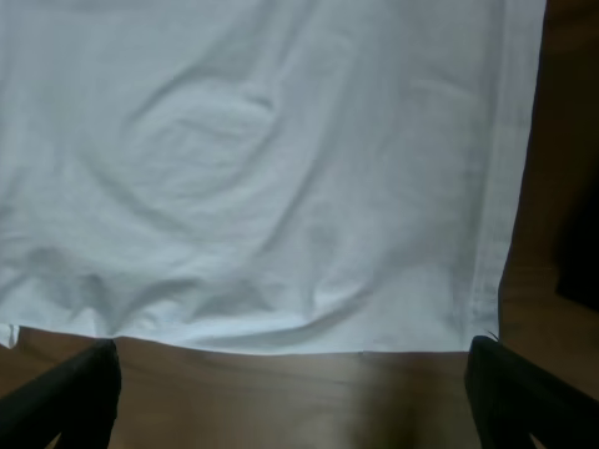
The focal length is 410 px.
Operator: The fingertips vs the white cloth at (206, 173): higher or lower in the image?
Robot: lower
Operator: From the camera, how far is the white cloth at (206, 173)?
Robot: around 29.1 cm
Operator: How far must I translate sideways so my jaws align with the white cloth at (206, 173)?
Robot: 6.1 cm to the left
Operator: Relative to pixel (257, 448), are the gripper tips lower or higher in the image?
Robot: higher
